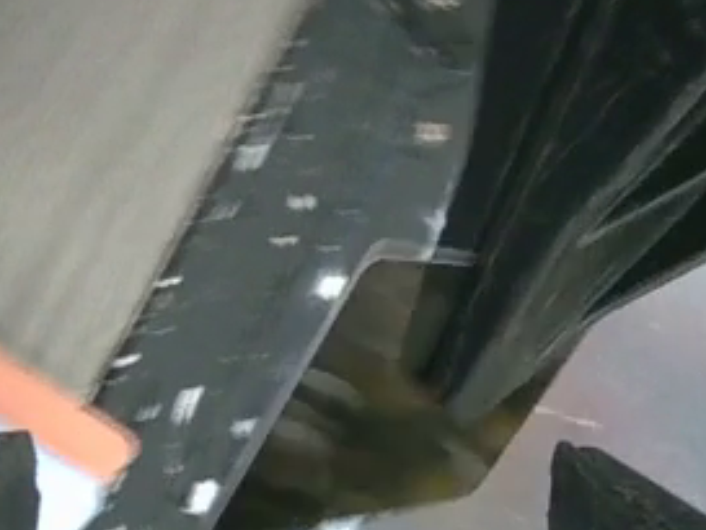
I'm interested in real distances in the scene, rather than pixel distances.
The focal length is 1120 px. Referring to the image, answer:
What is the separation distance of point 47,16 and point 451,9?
0.609 ft

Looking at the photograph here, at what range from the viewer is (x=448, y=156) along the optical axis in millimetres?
476

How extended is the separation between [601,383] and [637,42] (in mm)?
440

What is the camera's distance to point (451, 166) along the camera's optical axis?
478 millimetres

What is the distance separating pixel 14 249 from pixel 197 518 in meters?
0.117

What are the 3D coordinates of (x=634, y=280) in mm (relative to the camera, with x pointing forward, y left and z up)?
(183, -45, -3)

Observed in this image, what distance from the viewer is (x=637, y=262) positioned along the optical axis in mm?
183

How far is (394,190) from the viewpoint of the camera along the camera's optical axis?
1.491 ft

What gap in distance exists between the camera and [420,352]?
0.576ft

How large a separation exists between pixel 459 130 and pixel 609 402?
175 mm

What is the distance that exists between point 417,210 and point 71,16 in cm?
16.9

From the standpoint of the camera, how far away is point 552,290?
167mm

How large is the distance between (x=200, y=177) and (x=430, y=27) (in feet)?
0.428

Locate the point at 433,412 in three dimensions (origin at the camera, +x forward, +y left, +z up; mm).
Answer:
(180, -13, -24)

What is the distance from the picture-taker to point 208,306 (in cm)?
39.1

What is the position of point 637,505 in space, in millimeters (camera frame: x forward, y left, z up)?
(112, -28, -24)

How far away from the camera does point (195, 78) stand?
38.8cm

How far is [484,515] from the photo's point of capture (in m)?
0.496
